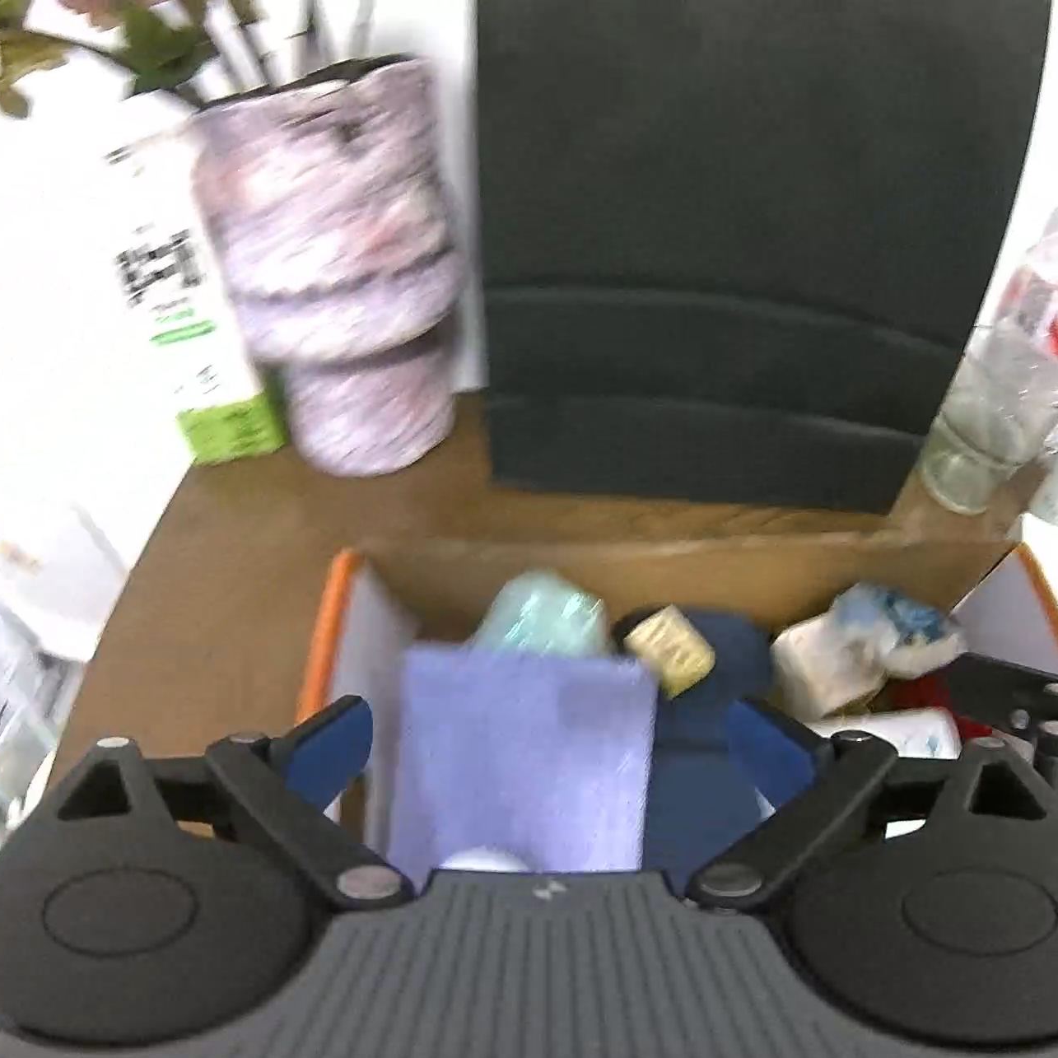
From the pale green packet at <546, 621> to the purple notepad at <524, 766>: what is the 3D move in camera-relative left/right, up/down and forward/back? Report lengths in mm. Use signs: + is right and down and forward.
[-8, 50, -23]
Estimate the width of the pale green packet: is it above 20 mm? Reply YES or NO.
YES.
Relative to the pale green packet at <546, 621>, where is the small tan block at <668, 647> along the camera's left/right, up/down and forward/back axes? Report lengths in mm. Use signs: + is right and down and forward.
[49, 12, 7]
